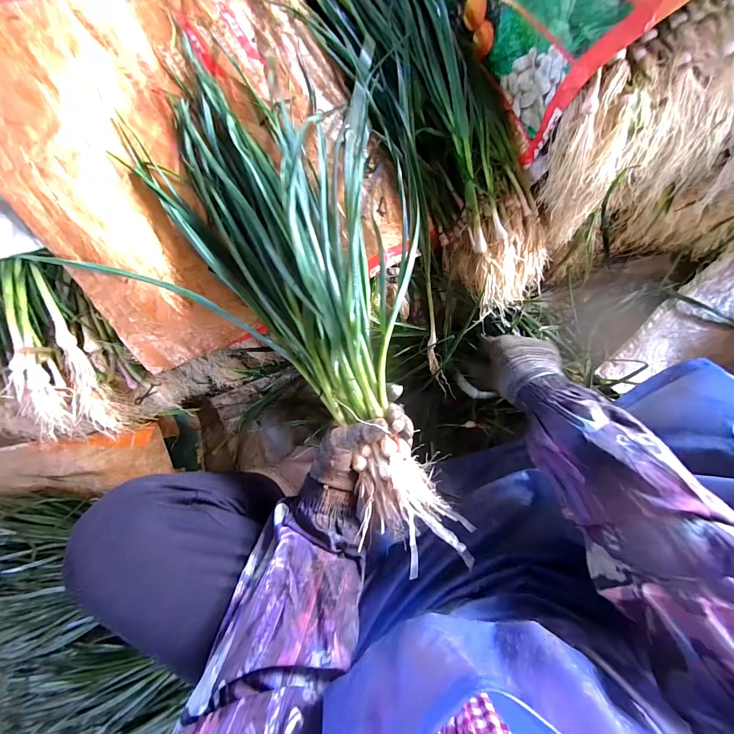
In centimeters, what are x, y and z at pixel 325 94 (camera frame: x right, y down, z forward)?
(-6.0, -39.6, 46.9)

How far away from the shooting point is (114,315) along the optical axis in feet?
1.329

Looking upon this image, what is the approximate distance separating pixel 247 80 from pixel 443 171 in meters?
0.300

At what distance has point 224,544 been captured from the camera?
326 mm

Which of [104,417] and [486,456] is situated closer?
[104,417]

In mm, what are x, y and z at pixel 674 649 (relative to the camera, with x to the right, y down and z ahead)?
(200, 184, 211)

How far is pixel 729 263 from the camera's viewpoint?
69.0cm

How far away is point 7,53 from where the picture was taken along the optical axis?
38.2cm

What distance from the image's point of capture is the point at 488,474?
54.4 cm

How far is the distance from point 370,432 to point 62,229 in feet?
1.394

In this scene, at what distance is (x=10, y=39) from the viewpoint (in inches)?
15.11

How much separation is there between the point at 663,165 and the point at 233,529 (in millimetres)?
699

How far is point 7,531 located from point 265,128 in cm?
96.6

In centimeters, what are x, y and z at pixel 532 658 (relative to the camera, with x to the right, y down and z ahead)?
(11.5, 20.2, 22.4)

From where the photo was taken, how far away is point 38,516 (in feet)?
2.299

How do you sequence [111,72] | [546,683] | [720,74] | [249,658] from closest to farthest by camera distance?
[546,683]
[249,658]
[720,74]
[111,72]

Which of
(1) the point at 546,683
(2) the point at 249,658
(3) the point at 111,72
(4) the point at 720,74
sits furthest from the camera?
(3) the point at 111,72

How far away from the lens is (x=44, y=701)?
2.150 ft

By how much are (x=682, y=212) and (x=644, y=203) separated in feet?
0.316

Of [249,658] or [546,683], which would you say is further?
[249,658]

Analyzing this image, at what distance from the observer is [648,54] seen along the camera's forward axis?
362 millimetres

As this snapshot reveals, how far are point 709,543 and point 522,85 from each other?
543mm

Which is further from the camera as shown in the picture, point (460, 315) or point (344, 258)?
point (460, 315)
